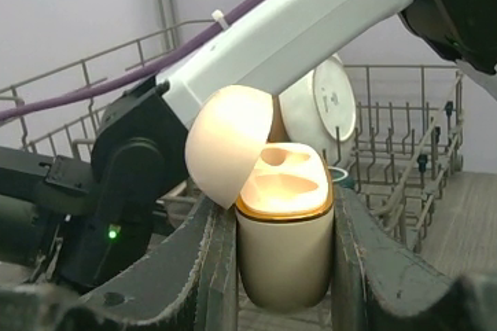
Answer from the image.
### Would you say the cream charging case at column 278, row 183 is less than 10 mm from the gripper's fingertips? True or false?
False.

